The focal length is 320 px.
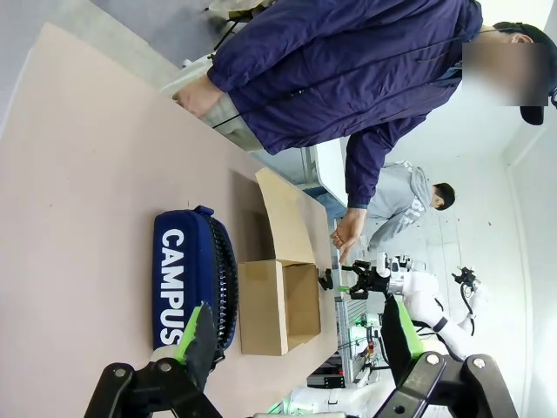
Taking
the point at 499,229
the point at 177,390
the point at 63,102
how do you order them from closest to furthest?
1. the point at 177,390
2. the point at 63,102
3. the point at 499,229

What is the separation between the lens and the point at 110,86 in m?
0.374

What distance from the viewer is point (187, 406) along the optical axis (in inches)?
3.10

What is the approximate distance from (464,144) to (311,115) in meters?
3.065

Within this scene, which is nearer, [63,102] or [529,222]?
[63,102]

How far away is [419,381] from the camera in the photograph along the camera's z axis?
77mm

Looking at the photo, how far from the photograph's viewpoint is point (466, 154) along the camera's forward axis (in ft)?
10.472

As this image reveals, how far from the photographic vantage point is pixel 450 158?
10.837ft

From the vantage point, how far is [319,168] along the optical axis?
1.356 metres

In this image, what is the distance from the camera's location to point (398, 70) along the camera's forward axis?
1.986 ft

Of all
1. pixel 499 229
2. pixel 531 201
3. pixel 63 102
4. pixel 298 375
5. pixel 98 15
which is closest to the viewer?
pixel 63 102

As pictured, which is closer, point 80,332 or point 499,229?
point 80,332

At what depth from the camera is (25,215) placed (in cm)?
25.0

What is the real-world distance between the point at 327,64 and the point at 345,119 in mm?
160

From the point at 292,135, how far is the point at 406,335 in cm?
72.5

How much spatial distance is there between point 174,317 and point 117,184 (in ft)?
0.620

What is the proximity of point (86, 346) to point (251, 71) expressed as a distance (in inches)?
21.81

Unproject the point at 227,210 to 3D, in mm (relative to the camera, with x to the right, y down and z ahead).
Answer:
(-102, -7, 619)

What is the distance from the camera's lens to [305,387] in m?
1.047

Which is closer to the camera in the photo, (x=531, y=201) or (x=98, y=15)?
(x=98, y=15)

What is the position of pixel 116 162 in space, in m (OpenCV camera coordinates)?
(-0.217, -0.068, 0.378)

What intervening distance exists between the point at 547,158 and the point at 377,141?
2760mm

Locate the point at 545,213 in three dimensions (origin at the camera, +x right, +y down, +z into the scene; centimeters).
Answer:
(275.8, 0.0, 243.0)
